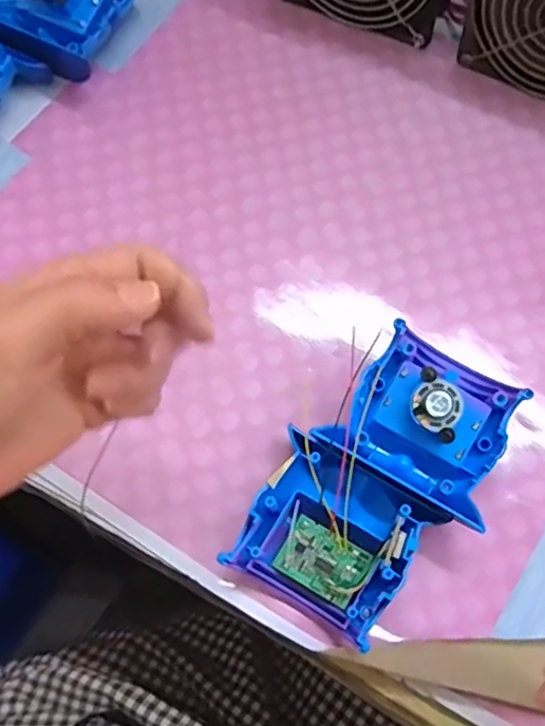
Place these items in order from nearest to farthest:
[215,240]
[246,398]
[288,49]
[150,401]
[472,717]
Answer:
[150,401]
[472,717]
[246,398]
[215,240]
[288,49]

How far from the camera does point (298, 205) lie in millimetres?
413

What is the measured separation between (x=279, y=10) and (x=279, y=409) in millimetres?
300

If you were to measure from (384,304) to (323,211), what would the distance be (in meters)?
0.075

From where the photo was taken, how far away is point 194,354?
0.380 m

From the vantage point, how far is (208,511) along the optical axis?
352 mm

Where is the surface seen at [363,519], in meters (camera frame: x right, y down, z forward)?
(0.048, 0.083, 0.329)

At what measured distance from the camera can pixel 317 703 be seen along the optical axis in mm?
463

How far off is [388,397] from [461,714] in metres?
0.165

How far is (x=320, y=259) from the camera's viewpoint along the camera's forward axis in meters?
0.401

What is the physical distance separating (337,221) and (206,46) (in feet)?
0.546

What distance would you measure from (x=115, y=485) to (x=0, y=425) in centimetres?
14.0

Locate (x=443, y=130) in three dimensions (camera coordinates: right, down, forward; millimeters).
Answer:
(115, -156, 426)

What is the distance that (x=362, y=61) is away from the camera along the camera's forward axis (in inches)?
17.82

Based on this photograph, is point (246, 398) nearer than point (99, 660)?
Yes

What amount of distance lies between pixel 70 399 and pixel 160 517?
118 millimetres

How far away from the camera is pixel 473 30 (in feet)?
1.365

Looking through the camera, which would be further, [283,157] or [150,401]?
[283,157]

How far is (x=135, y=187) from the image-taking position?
430 millimetres

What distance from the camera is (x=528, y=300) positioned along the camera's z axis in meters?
0.377

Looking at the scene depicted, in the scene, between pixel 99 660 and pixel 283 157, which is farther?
pixel 99 660

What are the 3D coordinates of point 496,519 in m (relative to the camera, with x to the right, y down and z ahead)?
(0.122, 0.086, 0.333)

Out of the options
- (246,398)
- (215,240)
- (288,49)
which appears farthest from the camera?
(288,49)
